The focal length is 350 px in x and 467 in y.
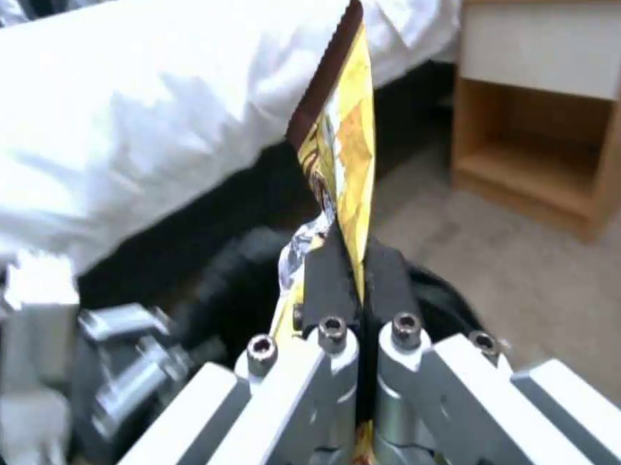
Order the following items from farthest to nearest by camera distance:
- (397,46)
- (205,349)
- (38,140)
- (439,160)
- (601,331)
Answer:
(439,160)
(397,46)
(601,331)
(38,140)
(205,349)

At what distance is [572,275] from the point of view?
32.03 inches

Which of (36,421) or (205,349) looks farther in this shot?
(205,349)

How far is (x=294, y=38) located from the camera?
74.6 centimetres

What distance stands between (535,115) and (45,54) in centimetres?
129.5

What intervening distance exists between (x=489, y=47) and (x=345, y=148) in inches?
37.82

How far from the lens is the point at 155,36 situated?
0.587 meters

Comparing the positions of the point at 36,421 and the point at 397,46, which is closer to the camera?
the point at 36,421

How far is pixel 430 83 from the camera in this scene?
120.6 centimetres

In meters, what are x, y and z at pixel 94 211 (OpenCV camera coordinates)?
(-0.359, -0.026, 0.581)

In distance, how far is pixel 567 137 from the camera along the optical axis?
1079 mm

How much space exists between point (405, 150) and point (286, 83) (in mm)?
747

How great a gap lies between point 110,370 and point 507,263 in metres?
0.905

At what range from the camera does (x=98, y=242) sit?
618 millimetres

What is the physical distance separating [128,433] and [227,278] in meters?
0.102

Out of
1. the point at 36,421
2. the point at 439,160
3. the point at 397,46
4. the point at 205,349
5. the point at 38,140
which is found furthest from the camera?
the point at 439,160

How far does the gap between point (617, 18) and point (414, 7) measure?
1.326ft

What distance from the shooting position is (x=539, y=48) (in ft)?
2.667

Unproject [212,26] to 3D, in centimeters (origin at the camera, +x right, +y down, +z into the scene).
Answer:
(-17.9, -28.2, 64.1)

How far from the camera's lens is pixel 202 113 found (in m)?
0.648

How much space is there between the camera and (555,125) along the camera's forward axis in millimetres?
1096

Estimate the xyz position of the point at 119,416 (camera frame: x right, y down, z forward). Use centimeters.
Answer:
(-12.5, 9.1, 22.6)
